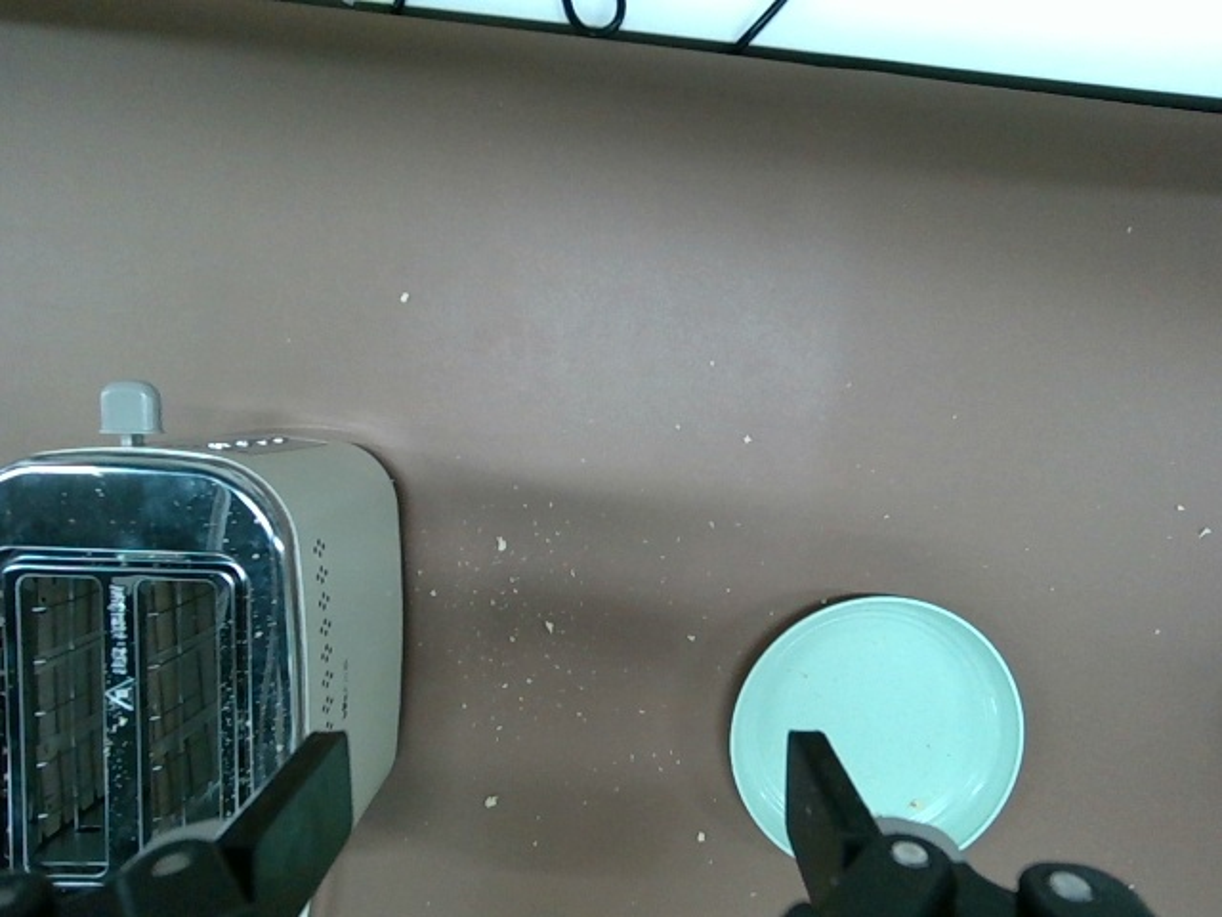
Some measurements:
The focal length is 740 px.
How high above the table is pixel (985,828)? ~1.9 centimeters
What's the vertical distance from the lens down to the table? ~50.1 centimeters
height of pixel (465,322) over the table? ~0.0 centimeters
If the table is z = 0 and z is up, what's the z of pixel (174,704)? ~15.4 centimeters
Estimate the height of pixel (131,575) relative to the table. ~18.5 centimeters
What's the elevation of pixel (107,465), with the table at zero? ~18.4 centimeters
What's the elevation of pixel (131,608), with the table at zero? ~18.4 centimeters
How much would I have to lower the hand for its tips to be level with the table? ~34.3 centimeters
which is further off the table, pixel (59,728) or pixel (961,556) pixel (59,728)
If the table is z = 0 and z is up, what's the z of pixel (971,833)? ~1.8 centimeters
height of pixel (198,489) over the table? ~18.4 centimeters
